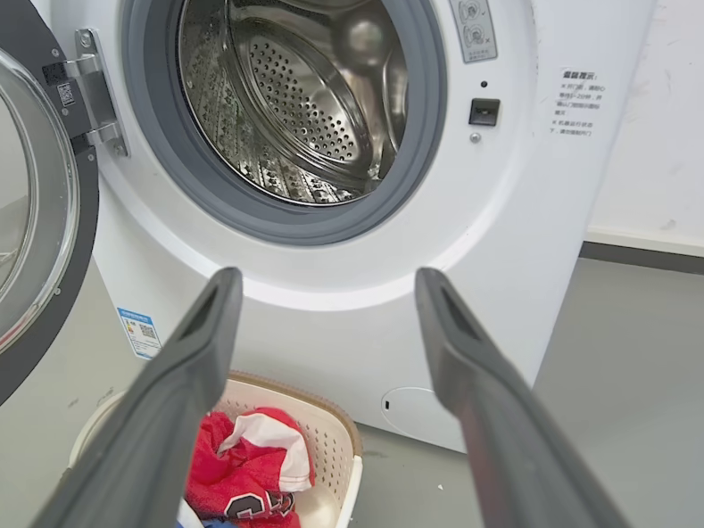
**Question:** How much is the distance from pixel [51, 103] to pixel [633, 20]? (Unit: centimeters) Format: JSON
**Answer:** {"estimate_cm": 49.6}

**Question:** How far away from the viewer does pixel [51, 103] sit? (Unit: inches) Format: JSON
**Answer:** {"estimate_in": 16.1}

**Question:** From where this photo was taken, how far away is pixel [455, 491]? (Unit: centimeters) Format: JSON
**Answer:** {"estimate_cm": 60.0}

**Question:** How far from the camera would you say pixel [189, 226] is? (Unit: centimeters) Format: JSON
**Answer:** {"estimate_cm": 54.6}

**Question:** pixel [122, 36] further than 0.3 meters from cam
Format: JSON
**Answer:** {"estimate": true}

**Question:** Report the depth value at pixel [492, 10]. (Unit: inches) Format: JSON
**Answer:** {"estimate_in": 12.9}

